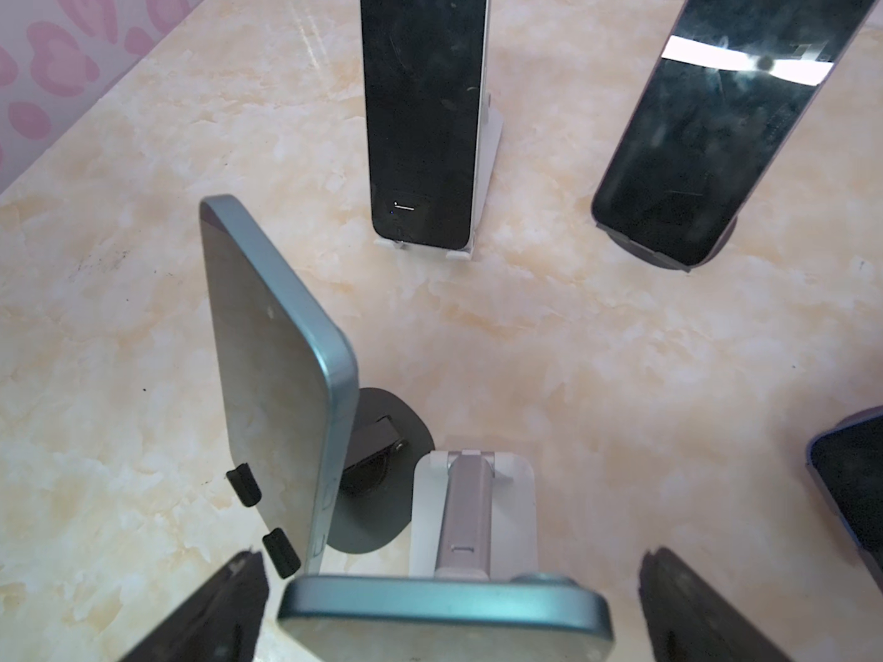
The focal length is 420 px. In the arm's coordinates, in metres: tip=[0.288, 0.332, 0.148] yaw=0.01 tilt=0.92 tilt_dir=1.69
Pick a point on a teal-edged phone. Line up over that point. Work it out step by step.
Teal-edged phone: at (444, 613)
Going straight down, the gripper lands at: (444, 575)
Offset right in the image: about 0.002 m
Offset up in the image: about -0.006 m
Image right, in the arm's axes = (cos(yaw), sin(yaw)) = (cos(0.01), sin(0.01)) = (1.000, 0.010)
Image up, in the arm's axes = (-sin(yaw), cos(yaw)) = (-0.010, 1.000)
Move = offset right * image right + offset up * image up = 0.002 * (1.000, 0.010) + (-0.006) * (-0.010, 1.000) = (0.002, -0.006) m
Goal = tip + move = (0.288, 0.332) + (0.002, -0.006) = (0.290, 0.326) m
Distance to move = sqrt(0.002^2 + (-0.006)^2) = 0.006 m
Lined up to begin with (within 0.02 m)? 0.006 < 0.02, so yes
